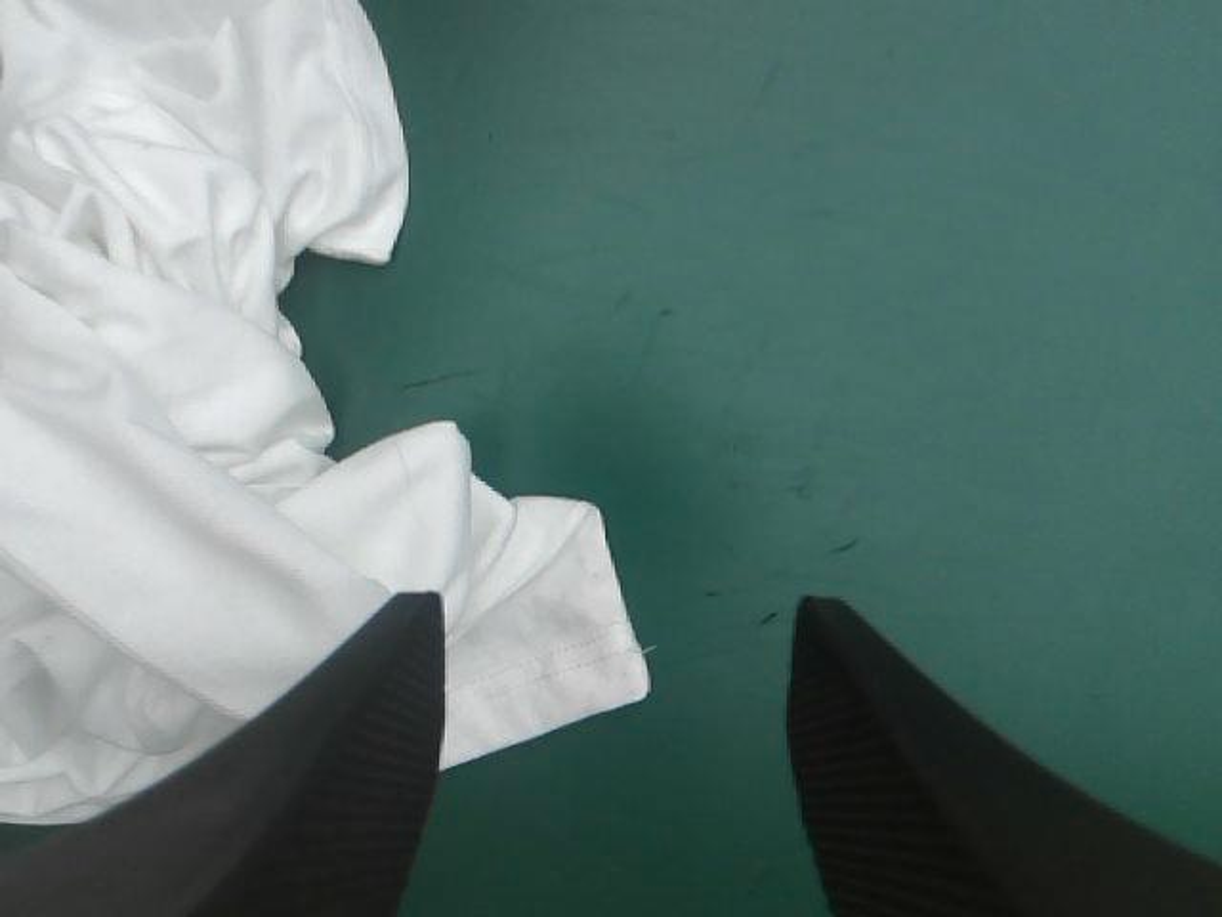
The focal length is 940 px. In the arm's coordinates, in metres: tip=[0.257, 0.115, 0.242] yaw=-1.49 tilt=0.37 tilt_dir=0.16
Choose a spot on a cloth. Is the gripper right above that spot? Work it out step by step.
Cloth: at (193, 554)
Going straight down, the gripper lands at: (625, 521)
Gap right in the image ≈ -0.096 m
Gap up in the image ≈ -0.001 m
Image right, in the arm's axes = (cos(yaw), sin(yaw)) = (cos(-1.49), sin(-1.49)) = (0.081, -0.997)
Image up, in the arm's axes = (-sin(yaw), cos(yaw)) = (0.997, 0.081)
Move = gap right × image right + gap up × image up = -0.096 × (0.081, -0.997) + (-0.001) × (0.997, 0.081) = (-0.009, 0.096) m
New position = tip + move = (0.257, 0.115) + (-0.009, 0.096) = (0.248, 0.211) m
Length of the move = √((-0.009)² + 0.096²) = 0.096 m
Lined up (within 0.02 m)? 0.096 ≥ 0.02, so no
